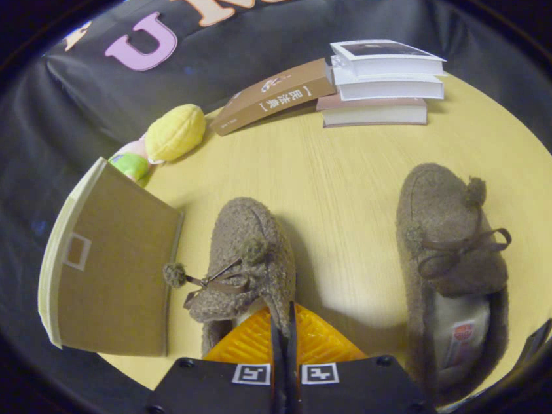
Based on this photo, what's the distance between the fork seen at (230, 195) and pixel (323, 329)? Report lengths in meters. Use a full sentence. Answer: I don't see a fork.
Please compute the straight-line distance between the table seen at (347, 176) and pixel (296, 196). Report lengths in meters. Use a full sentence. Answer: The actual distance between the table seen at (347, 176) and pixel (296, 196) is close to 0.071 m.
